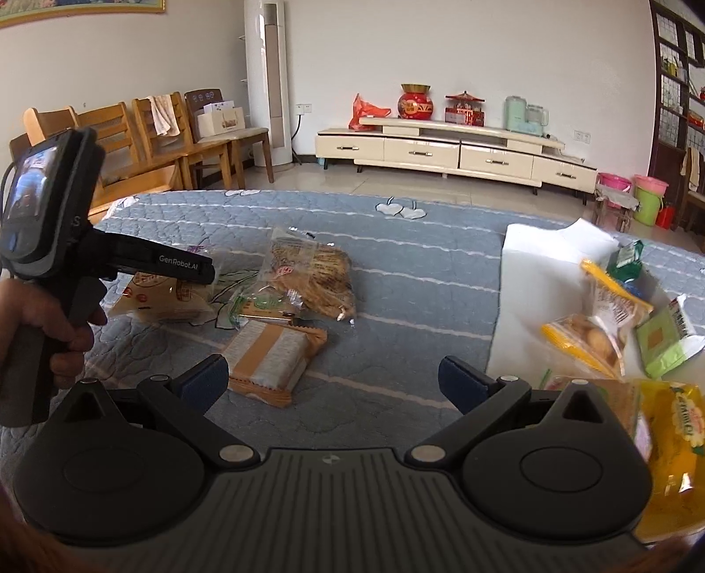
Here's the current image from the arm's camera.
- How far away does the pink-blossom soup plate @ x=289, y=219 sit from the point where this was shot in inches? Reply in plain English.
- I don't see any pink-blossom soup plate in this image.
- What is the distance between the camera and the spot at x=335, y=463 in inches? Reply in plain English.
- Close to 2.2 in.
